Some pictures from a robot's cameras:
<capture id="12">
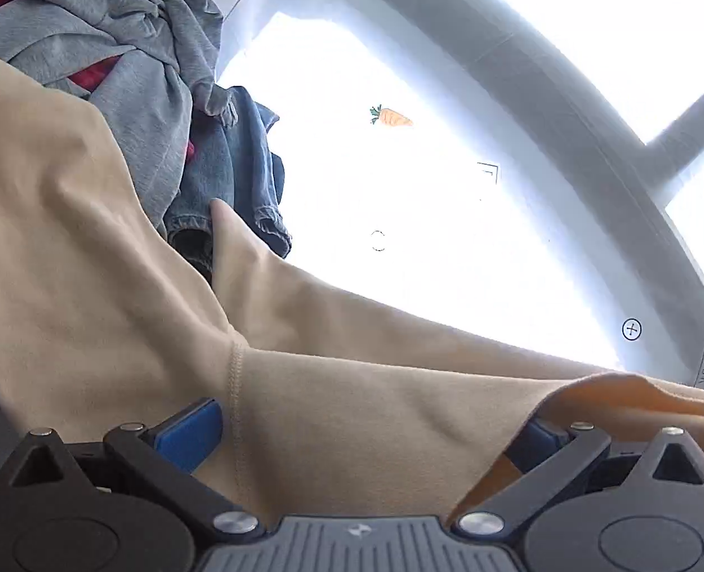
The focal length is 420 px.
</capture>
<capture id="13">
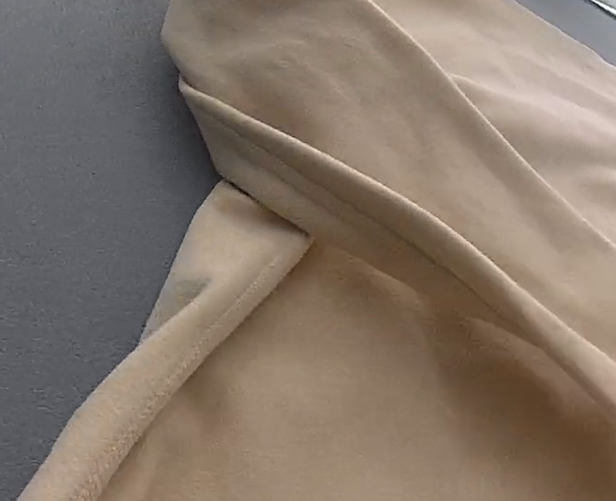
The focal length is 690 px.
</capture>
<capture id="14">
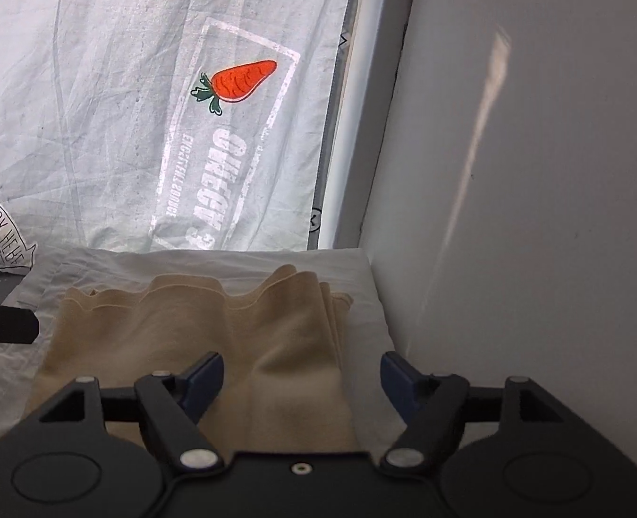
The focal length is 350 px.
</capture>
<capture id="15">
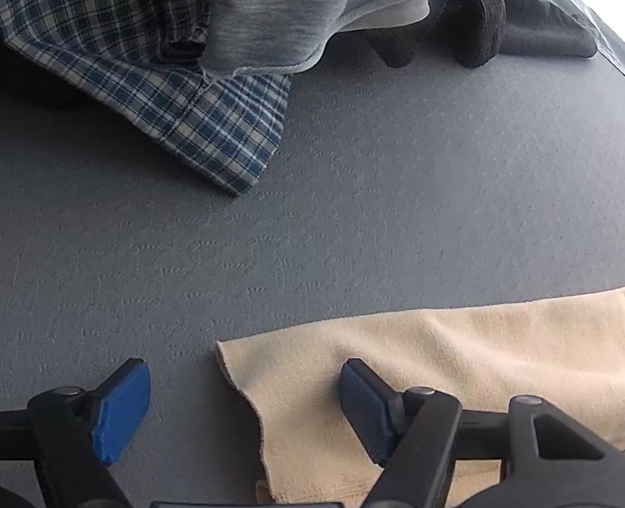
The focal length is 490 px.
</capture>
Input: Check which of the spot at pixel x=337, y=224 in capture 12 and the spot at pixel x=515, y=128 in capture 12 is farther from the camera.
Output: the spot at pixel x=337, y=224 in capture 12
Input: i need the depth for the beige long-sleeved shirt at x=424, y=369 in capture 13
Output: about 22.2 centimetres
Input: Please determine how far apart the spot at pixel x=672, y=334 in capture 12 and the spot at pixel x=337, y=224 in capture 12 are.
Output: about 47.4 centimetres
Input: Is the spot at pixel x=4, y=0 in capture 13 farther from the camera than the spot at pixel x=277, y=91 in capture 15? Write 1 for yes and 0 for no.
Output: 1
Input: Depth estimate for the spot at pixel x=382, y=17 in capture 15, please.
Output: about 19.1 centimetres
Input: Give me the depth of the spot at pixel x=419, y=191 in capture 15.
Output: about 24.4 centimetres
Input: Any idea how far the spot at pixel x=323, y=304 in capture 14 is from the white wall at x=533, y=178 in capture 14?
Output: about 12.7 centimetres
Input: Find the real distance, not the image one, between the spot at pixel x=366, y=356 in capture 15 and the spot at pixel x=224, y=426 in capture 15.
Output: about 5.6 centimetres
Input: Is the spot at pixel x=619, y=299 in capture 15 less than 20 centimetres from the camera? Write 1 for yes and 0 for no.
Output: 0
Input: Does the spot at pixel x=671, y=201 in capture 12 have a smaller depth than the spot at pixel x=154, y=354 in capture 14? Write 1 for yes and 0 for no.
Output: 0
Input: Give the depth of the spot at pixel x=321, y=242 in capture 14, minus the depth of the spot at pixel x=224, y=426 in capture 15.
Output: 19.3 centimetres
